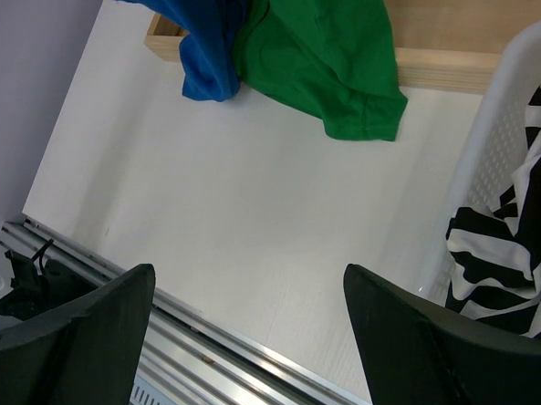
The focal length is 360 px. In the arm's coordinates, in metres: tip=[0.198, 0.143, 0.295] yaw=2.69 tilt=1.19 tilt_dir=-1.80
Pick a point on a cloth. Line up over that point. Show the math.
Cloth: at (317, 55)
Where the gripper would land: (377, 298)
Error right in the image ≈ -0.022 m
Error up in the image ≈ 0.254 m
Image right, in the arm's axes = (cos(yaw), sin(yaw)) = (cos(2.69), sin(2.69)) = (-0.900, 0.436)
Image up, in the arm's axes = (-sin(yaw), cos(yaw)) = (-0.436, -0.900)
Move = error right × image right + error up × image up = -0.022 × (-0.900, 0.436) + 0.254 × (-0.436, -0.900) = (-0.091, -0.238) m
Target = tip + move = (0.198, 0.143) + (-0.091, -0.238) = (0.107, -0.095) m
Length of the move = √((-0.091)² + (-0.238)²) = 0.255 m
Lined up already (within 0.02 m)? 0.255 ≥ 0.02, so no
